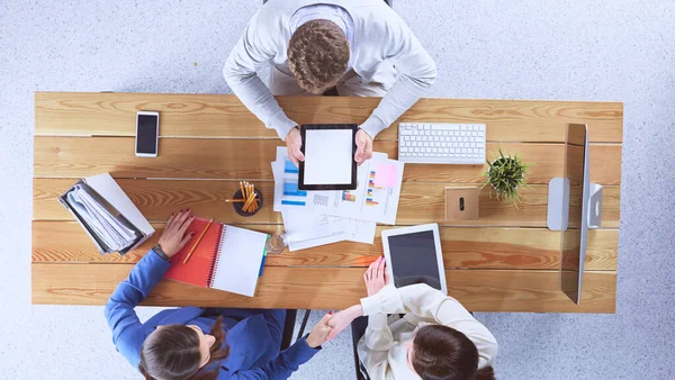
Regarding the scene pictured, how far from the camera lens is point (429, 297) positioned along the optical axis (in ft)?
5.09

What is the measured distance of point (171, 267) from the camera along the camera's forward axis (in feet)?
5.34

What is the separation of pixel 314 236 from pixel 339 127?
1.30 feet

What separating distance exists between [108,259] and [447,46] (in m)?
1.80

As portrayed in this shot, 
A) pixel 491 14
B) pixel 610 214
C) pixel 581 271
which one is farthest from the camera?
pixel 491 14

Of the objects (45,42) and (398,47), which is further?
(45,42)

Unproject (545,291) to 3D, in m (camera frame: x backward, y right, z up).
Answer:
(-1.65, 0.74, -0.36)

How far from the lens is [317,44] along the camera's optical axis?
46.5 inches

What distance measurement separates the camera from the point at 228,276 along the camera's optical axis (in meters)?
1.62

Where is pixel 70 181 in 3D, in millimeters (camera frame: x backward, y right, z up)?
(-1637, -947, 30)

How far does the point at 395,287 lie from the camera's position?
5.33 feet

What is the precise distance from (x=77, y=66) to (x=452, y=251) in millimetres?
2018

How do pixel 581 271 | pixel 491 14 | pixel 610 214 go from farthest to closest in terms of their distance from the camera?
pixel 491 14 > pixel 610 214 > pixel 581 271

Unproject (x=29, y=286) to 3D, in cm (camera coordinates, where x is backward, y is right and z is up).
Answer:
(-229, -153, -48)

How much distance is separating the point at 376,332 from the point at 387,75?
38.0 inches

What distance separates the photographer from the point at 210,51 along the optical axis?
231cm

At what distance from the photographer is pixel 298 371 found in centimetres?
230

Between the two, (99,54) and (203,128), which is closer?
(203,128)

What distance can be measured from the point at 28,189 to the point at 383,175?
1830 millimetres

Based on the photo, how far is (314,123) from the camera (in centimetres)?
165

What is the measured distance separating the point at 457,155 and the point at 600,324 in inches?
53.2

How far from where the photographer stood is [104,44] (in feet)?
7.55

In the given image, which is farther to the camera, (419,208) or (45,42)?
(45,42)
